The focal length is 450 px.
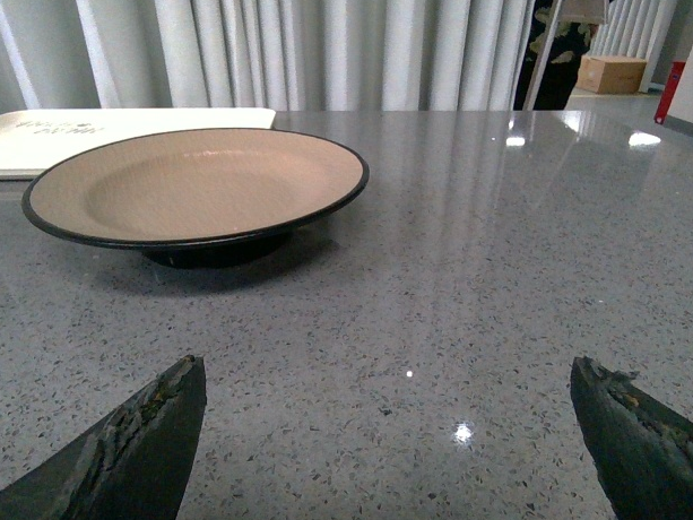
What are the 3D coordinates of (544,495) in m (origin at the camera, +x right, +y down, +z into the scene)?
(0.070, 0.083, 0.156)

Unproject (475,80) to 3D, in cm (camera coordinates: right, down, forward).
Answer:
(20.2, -28.1, 71.1)

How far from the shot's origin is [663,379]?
0.680ft

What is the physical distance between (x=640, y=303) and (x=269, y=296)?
216mm

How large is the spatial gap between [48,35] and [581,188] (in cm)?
75.9

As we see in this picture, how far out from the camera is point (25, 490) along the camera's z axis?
0.202 ft

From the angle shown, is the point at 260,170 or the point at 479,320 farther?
the point at 260,170

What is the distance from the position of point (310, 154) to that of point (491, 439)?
271mm

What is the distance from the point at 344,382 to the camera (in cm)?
20.3

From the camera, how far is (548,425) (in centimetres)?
18.3

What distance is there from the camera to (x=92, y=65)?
2.235ft

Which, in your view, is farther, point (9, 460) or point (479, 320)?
point (479, 320)

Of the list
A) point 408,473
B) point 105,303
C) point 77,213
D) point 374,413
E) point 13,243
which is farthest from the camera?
point 13,243

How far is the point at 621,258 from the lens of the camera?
31.0 cm

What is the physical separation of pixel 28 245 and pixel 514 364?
1.086ft

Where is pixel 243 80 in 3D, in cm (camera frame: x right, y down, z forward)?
(-15.9, -27.7, 69.6)

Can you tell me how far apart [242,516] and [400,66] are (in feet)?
2.23

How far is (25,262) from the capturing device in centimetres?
29.8

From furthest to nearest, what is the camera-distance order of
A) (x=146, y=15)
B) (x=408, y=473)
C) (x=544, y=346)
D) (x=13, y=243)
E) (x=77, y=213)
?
1. (x=146, y=15)
2. (x=13, y=243)
3. (x=77, y=213)
4. (x=544, y=346)
5. (x=408, y=473)

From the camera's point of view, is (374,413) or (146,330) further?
(146,330)

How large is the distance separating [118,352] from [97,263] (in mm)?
102

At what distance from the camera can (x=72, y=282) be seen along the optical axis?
10.90 inches

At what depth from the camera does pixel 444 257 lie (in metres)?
0.31
